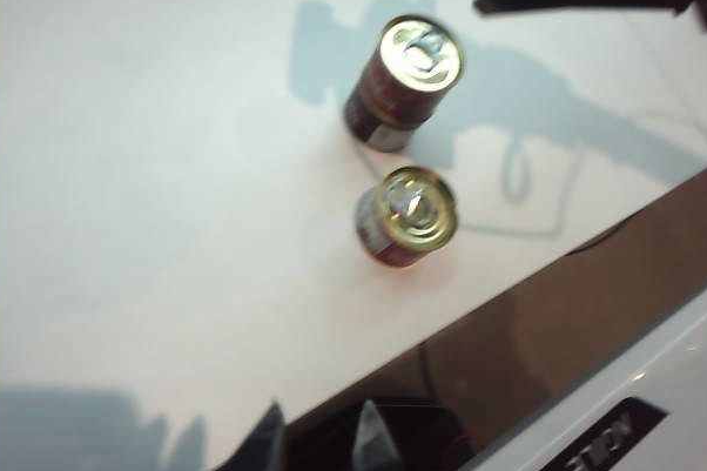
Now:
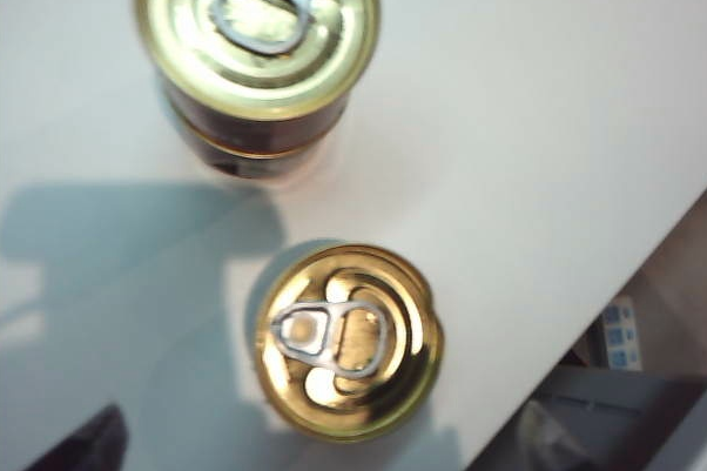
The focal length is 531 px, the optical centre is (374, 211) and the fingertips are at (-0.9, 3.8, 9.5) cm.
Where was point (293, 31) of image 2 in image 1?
[430, 65]
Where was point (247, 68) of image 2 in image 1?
[412, 73]
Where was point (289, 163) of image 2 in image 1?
[396, 140]
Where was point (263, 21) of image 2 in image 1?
[420, 59]
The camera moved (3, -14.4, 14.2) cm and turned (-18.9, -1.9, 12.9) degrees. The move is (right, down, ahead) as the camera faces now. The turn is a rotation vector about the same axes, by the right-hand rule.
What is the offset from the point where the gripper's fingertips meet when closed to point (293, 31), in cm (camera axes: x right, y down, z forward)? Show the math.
Same point in image 1: (430, 65)
Lens distortion: small
Without the rotation = (430, 65) rotated by (18.9, 1.9, -12.9) degrees = (397, -164)
Shift in y = -164 - 31 = -195 px
Pixels from centre = -164 - 211 = -375 px
Depth = (focal length × move down - pixels from centre × move ahead) / shift = (531 × (-14.4) - (-375) × 14.2) / (-195) = (-7646.4 - (-5325)) / (-195) = -2321.4 / (-195) = 11.9 cm
Right of the camera = (x - centre x) × depth / focal length = (293 - 374) × 11.9 / 531 = -1.8 cm
Down from the camera = (y - centre y) × depth / focal length = (31 - 211) × 11.9 / 531 = -4.0 cm
From the fingertips = (right, down, depth) - fingertips = (-1.8, -4.0, 11.9) - (-0.9, 3.8, 9.5) = (-0.9, -7.8, 2.4) cm
Between the fingers? no
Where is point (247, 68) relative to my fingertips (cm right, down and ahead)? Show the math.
Same point in image 1: (412, 73)
Lens distortion: small
Without the rotation = (412, 73) rotated by (18.9, 1.9, -12.9) degrees = (378, -148)
Shift in y = -148 - 68 = -216 px
Pixels from centre = -148 - 211 = -359 px
Depth = (focal length × move down - pixels from centre × move ahead) / shift = (531 × (-14.4) - (-359) × 14.2) / (-216) = (-7646.4 - (-5097.8)) / (-216) = -2548.6 / (-216) = 11.8 cm
Right of the camera = (x - centre x) × depth / focal length = (247 - 374) × 11.8 / 531 = -2.8 cm
Down from the camera = (y - centre y) × depth / focal length = (68 - 211) × 11.8 / 531 = -3.2 cm
From the fingertips = (right, down, depth) - fingertips = (-2.8, -3.2, 11.8) - (-0.9, 3.8, 9.5) = (-1.9, -7.0, 2.3) cm
Between the fingers? no
